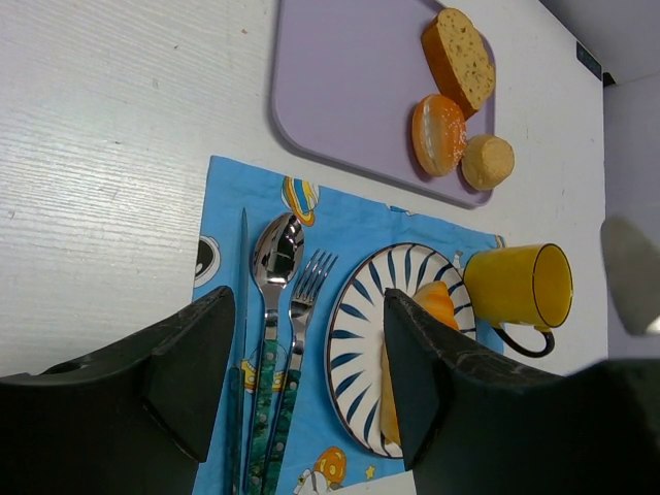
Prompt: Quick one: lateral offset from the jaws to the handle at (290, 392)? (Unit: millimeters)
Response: 20 to the left

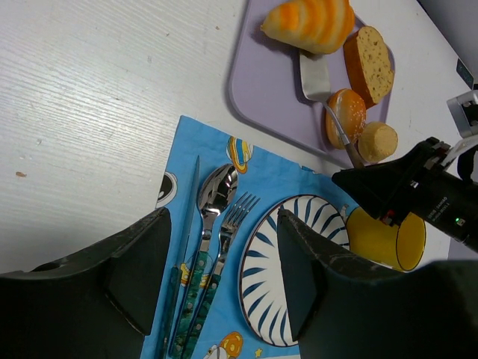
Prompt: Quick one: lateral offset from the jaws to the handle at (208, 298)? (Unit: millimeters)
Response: 23 to the left

